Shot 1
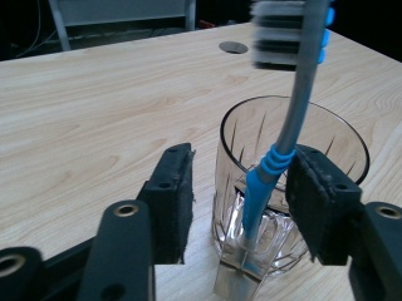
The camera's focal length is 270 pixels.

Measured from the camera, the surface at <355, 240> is 2.7 inches away.
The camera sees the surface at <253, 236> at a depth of 4.1 inches.
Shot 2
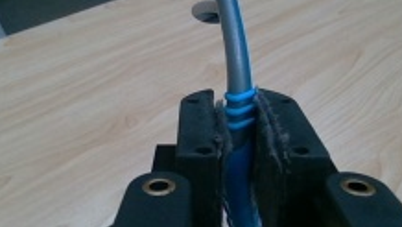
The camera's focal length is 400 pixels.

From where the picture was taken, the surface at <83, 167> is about 12.4 inches away.
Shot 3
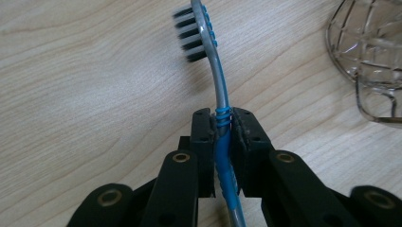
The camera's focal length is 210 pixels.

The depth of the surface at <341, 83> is 5.2 inches.
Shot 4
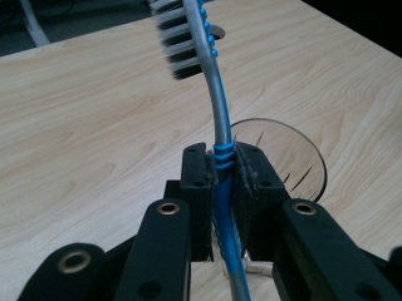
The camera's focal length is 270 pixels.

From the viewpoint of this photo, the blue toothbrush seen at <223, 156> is 3.8 inches away.
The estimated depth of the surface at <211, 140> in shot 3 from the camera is 3.2 inches.
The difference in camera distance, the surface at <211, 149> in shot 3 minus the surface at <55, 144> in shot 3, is -1.7 inches.
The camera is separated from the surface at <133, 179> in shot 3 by 4.8 inches.
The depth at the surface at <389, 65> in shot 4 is 18.1 inches.
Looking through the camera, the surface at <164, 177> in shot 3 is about 2.5 inches away.
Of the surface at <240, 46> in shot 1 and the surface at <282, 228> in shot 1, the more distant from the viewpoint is the surface at <240, 46> in shot 1.
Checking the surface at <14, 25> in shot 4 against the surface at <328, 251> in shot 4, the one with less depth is the surface at <328, 251> in shot 4.
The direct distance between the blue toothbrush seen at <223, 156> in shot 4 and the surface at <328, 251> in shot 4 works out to 1.9 inches.
